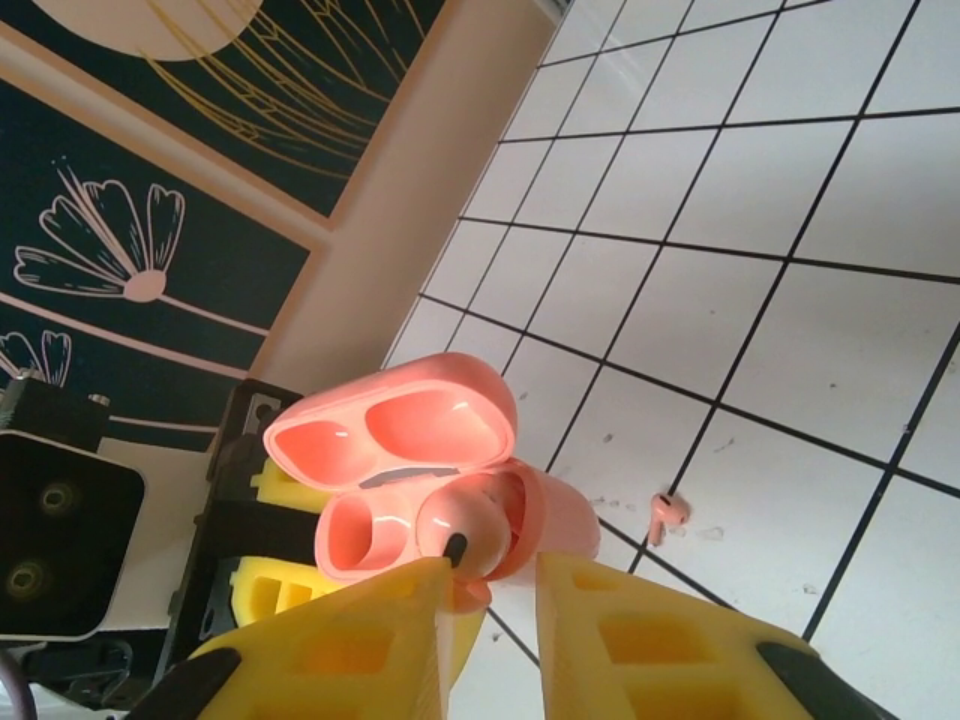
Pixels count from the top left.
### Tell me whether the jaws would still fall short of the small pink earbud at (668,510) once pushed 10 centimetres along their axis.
Yes

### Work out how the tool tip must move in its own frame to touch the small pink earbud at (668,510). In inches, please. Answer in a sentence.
Move the gripper 4.3 inches right, 6.3 inches down and 8.1 inches forward.

